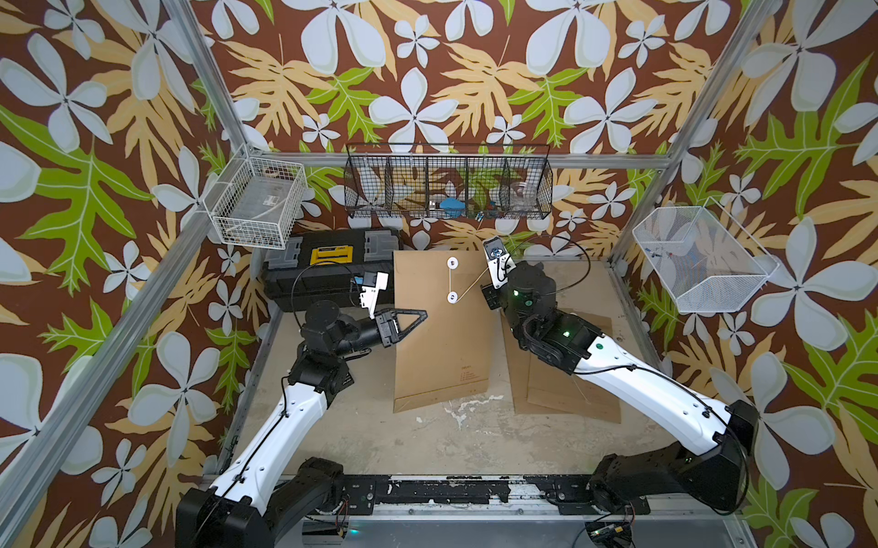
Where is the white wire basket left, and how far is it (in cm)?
(255, 202), 86.3 cm
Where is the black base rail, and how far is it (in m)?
(569, 493), 0.761 m
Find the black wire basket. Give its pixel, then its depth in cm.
(429, 181), 99.1 cm
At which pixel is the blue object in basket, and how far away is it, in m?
(454, 207), 0.961 m
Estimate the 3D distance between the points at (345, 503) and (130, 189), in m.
0.744
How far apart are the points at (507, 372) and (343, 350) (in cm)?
51.8
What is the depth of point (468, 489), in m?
0.771
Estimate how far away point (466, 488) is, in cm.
77.1
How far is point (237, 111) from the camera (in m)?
0.866
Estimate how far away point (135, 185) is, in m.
0.597
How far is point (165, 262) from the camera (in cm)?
65.4
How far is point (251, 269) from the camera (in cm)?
99.0
